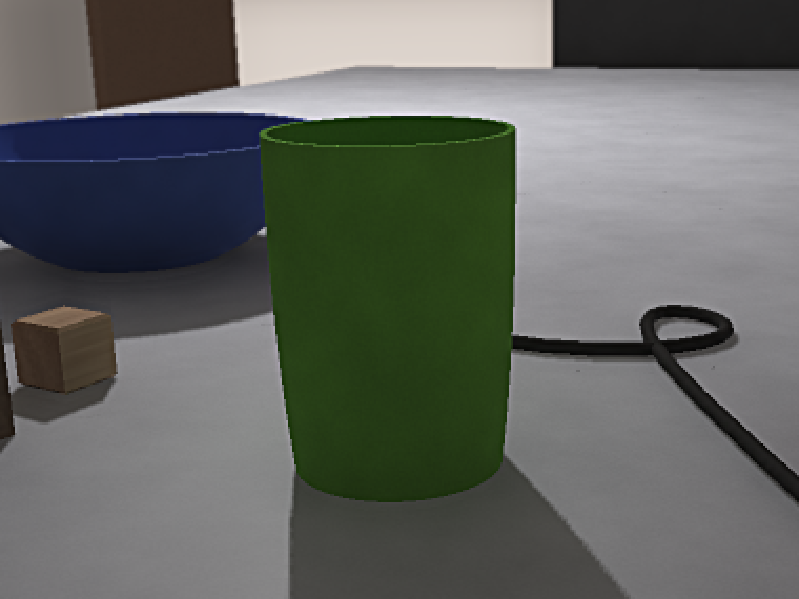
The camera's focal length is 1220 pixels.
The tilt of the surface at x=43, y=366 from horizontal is 90 degrees.
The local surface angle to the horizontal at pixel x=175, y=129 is 70 degrees.
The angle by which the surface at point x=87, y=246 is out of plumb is 47 degrees.
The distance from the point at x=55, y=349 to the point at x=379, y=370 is 13.4 centimeters.
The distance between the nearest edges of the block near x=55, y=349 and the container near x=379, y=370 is 8.8 centimeters.
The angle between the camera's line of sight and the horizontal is 15 degrees.
